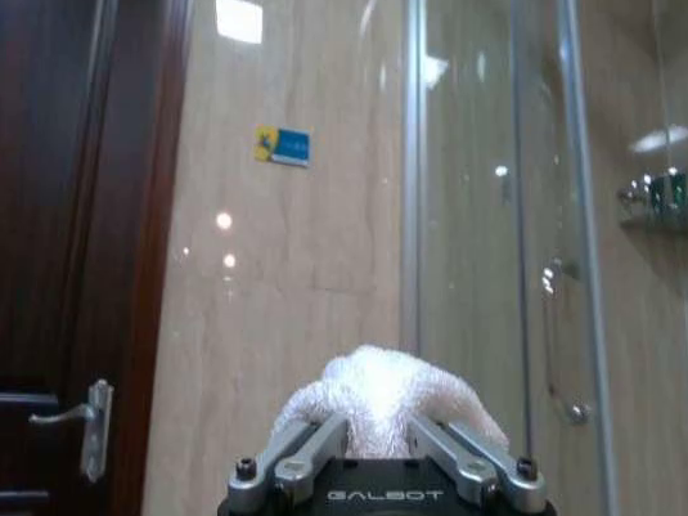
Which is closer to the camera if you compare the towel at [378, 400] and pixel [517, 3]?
Closer: the towel at [378, 400]
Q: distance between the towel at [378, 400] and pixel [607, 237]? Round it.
Around 117 centimeters, point to point.
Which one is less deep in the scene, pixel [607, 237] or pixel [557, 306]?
Pixel [557, 306] is the nearer one.
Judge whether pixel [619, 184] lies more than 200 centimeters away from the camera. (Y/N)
N.
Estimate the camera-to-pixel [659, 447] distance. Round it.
Looks like 103 centimeters.
